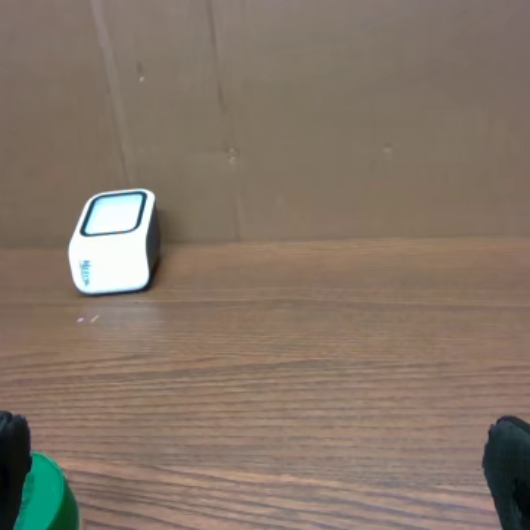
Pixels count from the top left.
How far must you still advance to be level with the green-lidded jar located at [43, 502] (m)? Reply in plain English. -> The gripper's remaining advance to be level with the green-lidded jar located at [43, 502] is 0.071 m.
Must the end effector translate rightward to align with the green-lidded jar located at [43, 502]? -> No.
To line the tool tip up with the green-lidded jar located at [43, 502], do you move up or down in the image? Reply in plain English. -> Per the wrist feed, pointing the jaws at the green-lidded jar located at [43, 502] needs a move down.
